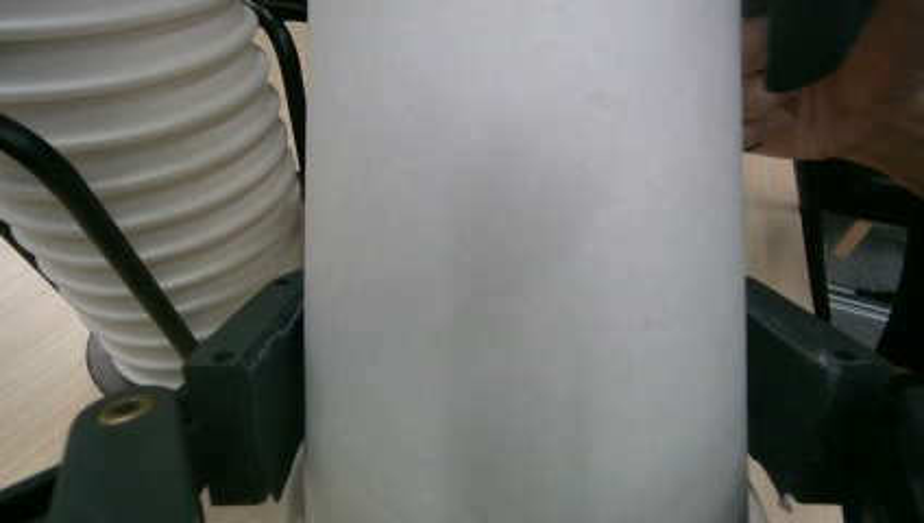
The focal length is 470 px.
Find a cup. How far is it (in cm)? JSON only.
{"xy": [521, 273], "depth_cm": 5.4}
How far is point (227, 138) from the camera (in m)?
0.14
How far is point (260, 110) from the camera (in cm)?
14.7
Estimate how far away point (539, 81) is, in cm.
5.2
